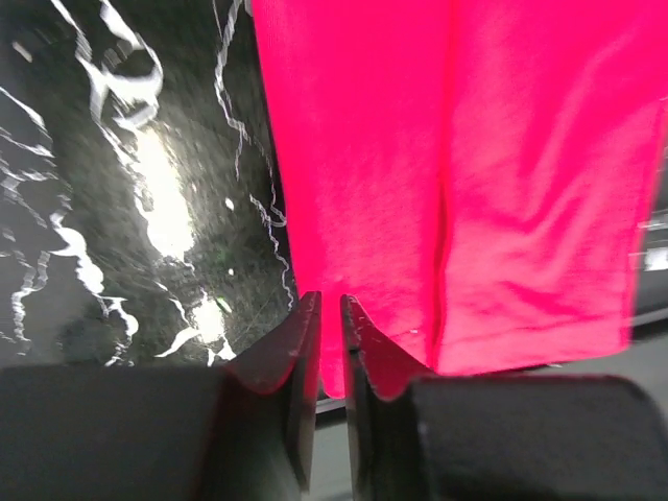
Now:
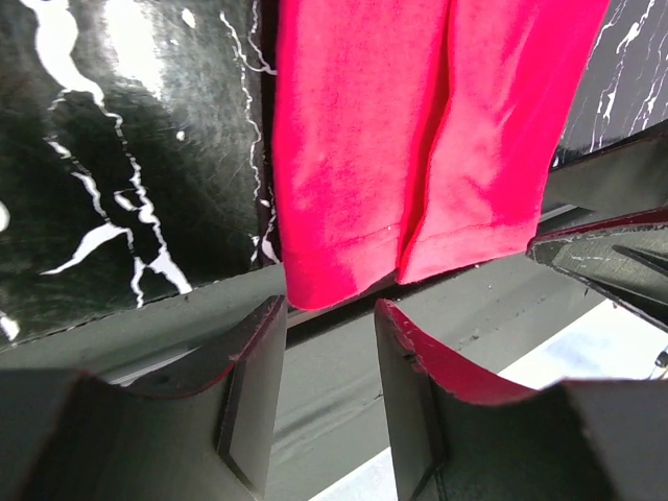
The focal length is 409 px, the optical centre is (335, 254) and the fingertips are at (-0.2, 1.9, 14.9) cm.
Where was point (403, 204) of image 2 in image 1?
[425, 310]
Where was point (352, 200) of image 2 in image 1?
[371, 309]
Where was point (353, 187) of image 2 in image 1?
[370, 299]
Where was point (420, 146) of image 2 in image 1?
[434, 263]
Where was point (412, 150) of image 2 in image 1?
[428, 266]
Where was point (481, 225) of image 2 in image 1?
[532, 328]
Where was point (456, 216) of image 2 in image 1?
[492, 320]
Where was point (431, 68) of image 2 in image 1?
[433, 199]
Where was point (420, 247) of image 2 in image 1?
[448, 349]
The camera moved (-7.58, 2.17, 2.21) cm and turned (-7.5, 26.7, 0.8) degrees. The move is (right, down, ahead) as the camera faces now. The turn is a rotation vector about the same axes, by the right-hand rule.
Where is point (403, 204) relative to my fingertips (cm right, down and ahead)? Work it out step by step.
Match in image 1: (425, 310)
Lens distortion: small
Without the rotation = (425, 310) rotated by (7.5, -26.7, -0.8) degrees = (231, 255)
Shift in x = 231 - 403 = -172 px
Pixels from centre = 231 - 335 = -104 px
Depth = (focal length * move right - pixels from centre * move ahead) / shift = (409 * (-7.58) - (-104) * 2.21) / (-172) = (-3100.22 - (-229.84)) / (-172) = -2870.38 / (-172) = 16.7 cm
Right of the camera = (x - centre x) * depth / focal length = (403 - 335) * 16.7 / 409 = 2.8 cm
Down from the camera = (y - centre y) * depth / focal length = (204 - 254) * 16.7 / 409 = -2.0 cm
Offset = (right, down, depth) - fingertips = (2.8, -2.0, 16.7) - (-0.2, 1.9, 14.9) = (3.0, -3.9, 1.8) cm
Is that point where the fingertips would close? no
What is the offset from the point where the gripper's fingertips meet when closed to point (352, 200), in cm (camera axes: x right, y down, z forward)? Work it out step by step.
Match in image 1: (371, 309)
Lens distortion: small
Without the rotation = (371, 309) rotated by (7.5, -26.7, -0.8) degrees = (173, 257)
Shift in x = 173 - 352 = -179 px
Pixels from centre = 173 - 335 = -162 px
Depth = (focal length * move right - pixels from centre * move ahead) / shift = (409 * (-7.58) - (-162) * 2.21) / (-179) = (-3100.22 - (-358.02)) / (-179) = -2742.2 / (-179) = 15.3 cm
Right of the camera = (x - centre x) * depth / focal length = (352 - 335) * 15.3 / 409 = 0.6 cm
Down from the camera = (y - centre y) * depth / focal length = (200 - 254) * 15.3 / 409 = -2.0 cm
Offset = (right, down, depth) - fingertips = (0.6, -2.0, 15.3) - (-0.2, 1.9, 14.9) = (0.8, -3.9, 0.4) cm
Is that point where the fingertips would close? no
